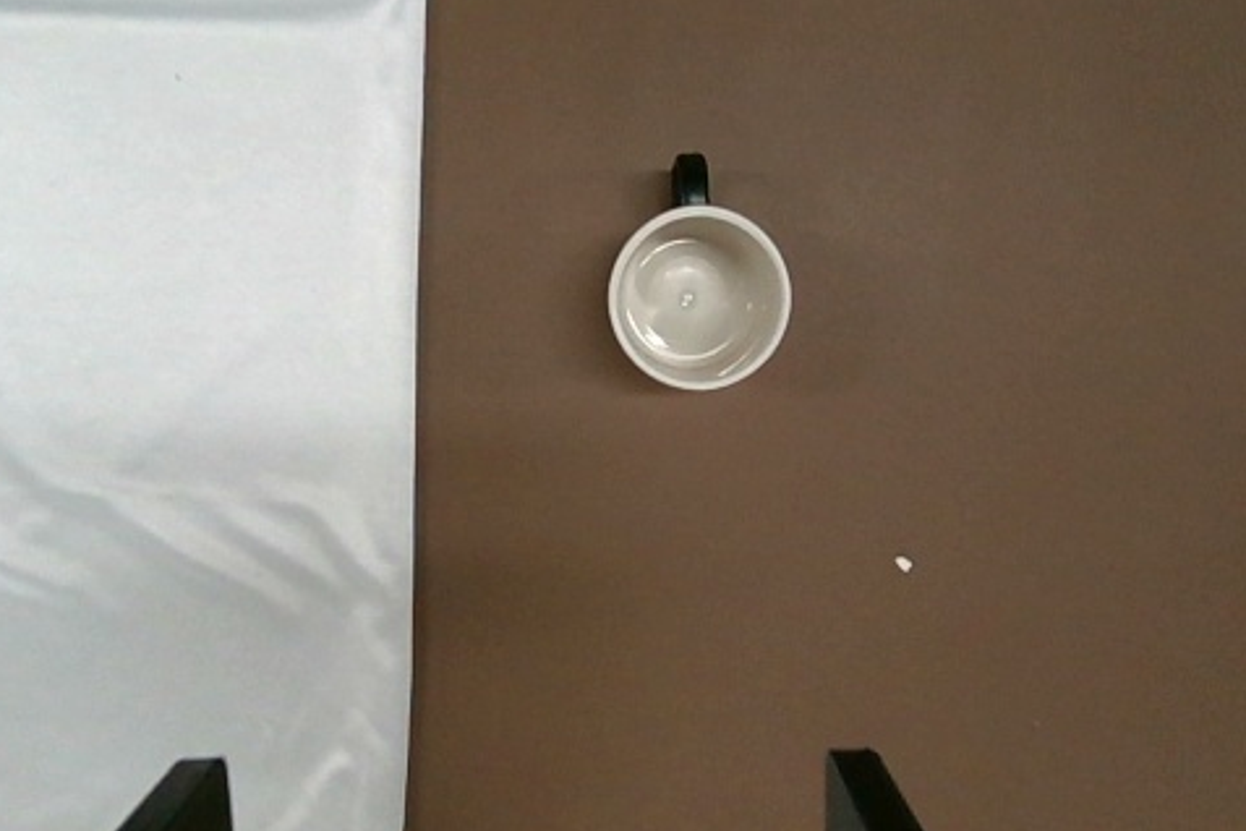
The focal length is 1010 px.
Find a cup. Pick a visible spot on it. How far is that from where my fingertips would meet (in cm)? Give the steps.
Where the fingertips would meet: at (532, 769), depth ≈ 16.4 cm
Cup: at (701, 280), depth ≈ 59.6 cm
Forward = object depth − fingertip depth = 59.6 − 16.4 = 43.2 cm
Right of the fingertips ≈ 7.1 cm
Down from the fingertips ≈ -13.1 cm
Total distance = √(forward² + right² + down²) = √(43.2² + 7.1² + (-13.1)²) = 45.7 cm
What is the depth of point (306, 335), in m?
0.611
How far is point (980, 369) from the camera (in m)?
0.607
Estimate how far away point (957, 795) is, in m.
0.632
